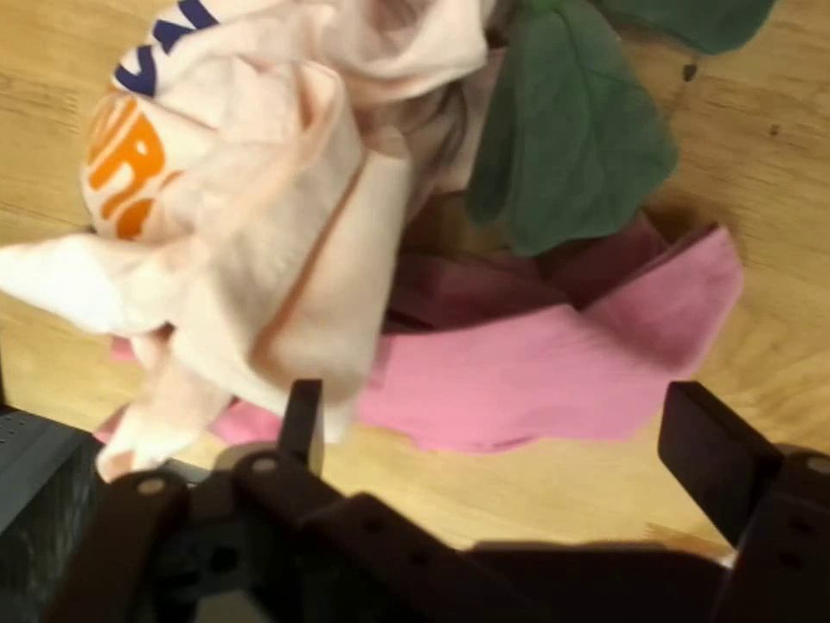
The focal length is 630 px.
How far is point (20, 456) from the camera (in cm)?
113.0
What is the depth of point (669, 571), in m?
0.091
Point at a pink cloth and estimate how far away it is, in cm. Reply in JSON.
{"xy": [547, 357], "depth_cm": 24.6}
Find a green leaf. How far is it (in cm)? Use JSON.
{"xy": [577, 150], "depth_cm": 19.7}
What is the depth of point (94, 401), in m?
0.411
